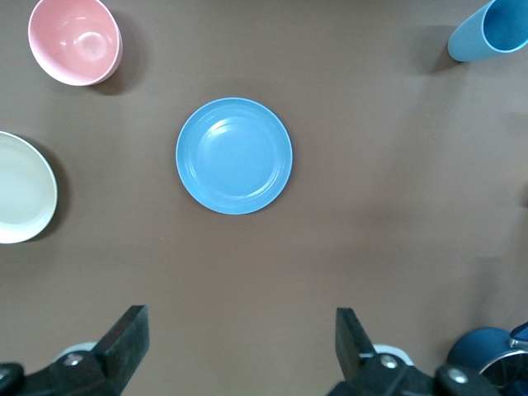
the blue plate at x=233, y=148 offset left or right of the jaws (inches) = 1.6 left
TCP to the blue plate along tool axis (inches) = 16.3
